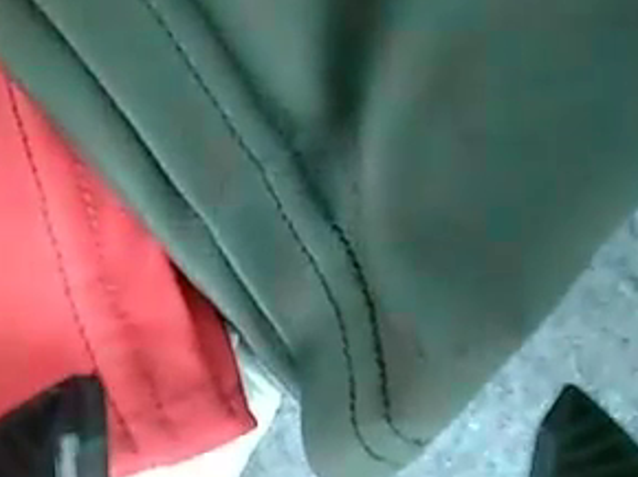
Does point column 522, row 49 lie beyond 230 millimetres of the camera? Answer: No
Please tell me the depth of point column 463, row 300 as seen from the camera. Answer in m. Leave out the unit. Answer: 0.167
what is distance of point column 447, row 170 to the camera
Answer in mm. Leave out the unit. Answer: 156
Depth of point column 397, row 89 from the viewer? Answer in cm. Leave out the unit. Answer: 15.5
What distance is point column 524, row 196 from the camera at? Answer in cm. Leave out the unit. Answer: 16.2
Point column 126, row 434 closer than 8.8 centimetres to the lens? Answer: No
